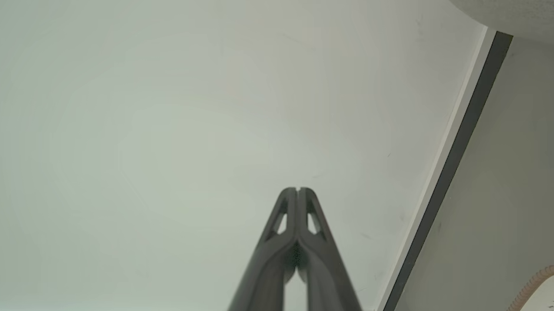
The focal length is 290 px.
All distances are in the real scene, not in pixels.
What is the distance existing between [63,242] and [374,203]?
896mm

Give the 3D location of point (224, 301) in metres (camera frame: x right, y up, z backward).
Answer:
(-0.185, -0.505, -0.973)

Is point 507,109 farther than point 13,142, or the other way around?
point 13,142

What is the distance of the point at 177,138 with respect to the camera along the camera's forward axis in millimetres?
692

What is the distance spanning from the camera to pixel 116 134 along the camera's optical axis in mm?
688

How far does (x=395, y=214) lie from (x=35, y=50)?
0.92 meters

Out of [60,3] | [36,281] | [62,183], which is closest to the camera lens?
[60,3]

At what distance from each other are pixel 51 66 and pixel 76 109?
3.67 inches

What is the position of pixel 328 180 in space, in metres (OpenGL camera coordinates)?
(0.135, -0.064, -0.743)

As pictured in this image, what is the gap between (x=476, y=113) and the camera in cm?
64.6

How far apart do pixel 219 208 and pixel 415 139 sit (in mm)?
540

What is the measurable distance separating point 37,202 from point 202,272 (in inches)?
18.84

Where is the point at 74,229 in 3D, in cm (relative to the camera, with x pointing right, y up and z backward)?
(-56.4, -20.7, -81.9)

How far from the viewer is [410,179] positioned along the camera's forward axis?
0.74 meters

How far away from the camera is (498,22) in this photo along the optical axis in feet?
0.93

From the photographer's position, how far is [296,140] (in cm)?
69.2

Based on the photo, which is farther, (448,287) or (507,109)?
(448,287)

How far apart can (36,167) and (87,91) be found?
0.26m

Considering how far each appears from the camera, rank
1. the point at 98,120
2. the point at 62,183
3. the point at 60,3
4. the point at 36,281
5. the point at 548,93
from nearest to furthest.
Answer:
the point at 548,93, the point at 60,3, the point at 98,120, the point at 62,183, the point at 36,281

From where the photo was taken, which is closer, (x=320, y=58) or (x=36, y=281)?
(x=320, y=58)

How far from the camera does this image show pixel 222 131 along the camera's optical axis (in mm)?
684

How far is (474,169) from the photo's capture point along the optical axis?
65.9cm

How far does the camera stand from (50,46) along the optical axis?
59.7cm
